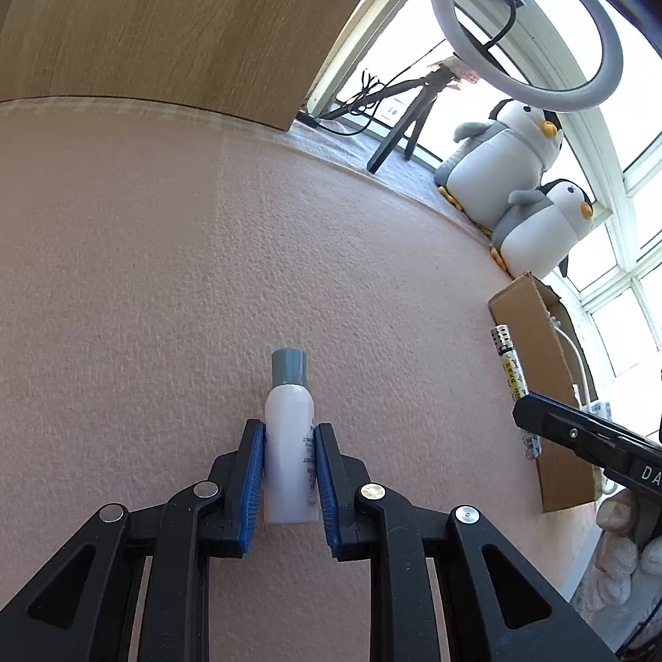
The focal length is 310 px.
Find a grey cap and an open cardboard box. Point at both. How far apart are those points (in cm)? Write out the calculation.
Grey cap: at (289, 368), depth ≈ 12.8 cm
Open cardboard box: at (536, 331), depth ≈ 24.9 cm
Difference in the image plane ≈ 25.7 cm
Depth difference = 24.9 − 12.8 = 12.1 cm
Distance = √(difference in the image plane² + depth difference²) = √(25.7² + 12.1²) = 28.4 cm
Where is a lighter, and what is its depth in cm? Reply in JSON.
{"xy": [510, 364], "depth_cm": 15.0}
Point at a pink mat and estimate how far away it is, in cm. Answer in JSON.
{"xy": [83, 306], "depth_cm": 12.3}
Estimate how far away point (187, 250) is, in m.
0.162
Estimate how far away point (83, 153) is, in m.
0.161
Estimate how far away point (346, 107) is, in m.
0.338
